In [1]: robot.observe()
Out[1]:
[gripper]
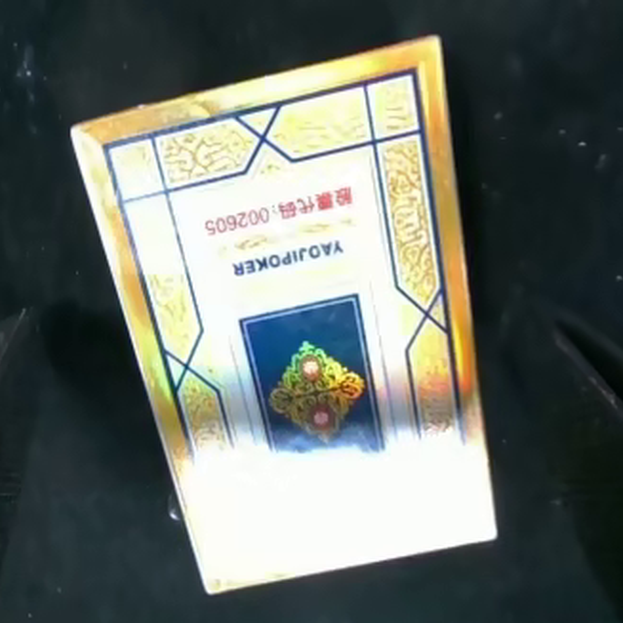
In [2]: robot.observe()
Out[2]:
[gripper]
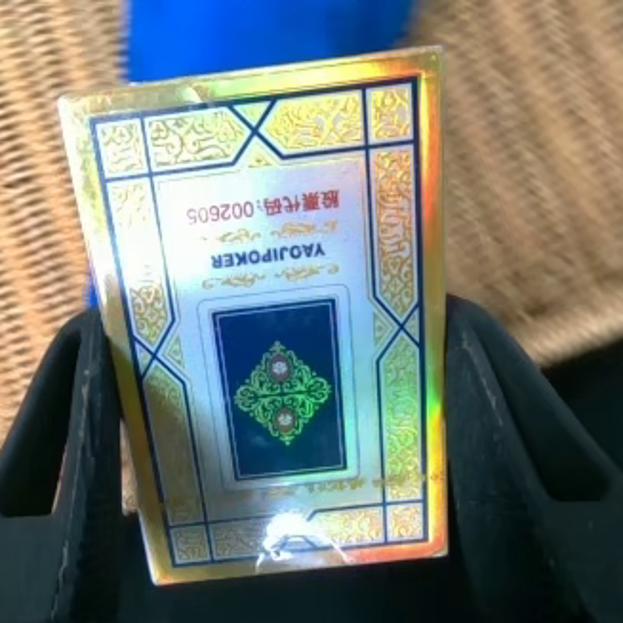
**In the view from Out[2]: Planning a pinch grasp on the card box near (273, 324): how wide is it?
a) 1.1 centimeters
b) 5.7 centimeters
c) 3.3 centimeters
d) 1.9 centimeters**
b

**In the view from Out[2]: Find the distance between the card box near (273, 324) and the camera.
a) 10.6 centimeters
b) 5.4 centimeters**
a

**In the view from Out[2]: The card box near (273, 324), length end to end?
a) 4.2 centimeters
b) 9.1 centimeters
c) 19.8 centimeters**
b

